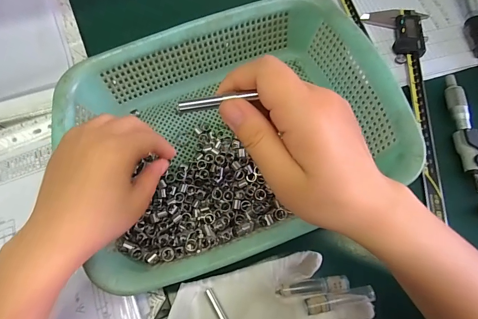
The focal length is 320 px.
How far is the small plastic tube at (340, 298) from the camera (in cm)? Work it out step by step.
Endpoints: (306, 307), (374, 292)
Physical size: about 6.1 cm
Apparent size = sqrt((374 - 306)^2 + (307 - 292)^2) = 70 px
Distance from the camera = focal length * physical size / apparent size = 320 * 6.1 / 70 = 27.9 cm
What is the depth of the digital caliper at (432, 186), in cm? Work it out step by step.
Endpoints: (413, 10), (434, 213)
Physical size: about 23.6 cm
Apparent size = sqrt((434 - 413)^2 + (213 - 10)^2) = 204 px
Distance from the camera = focal length * physical size / apparent size = 320 * 23.6 / 204 = 37.0 cm
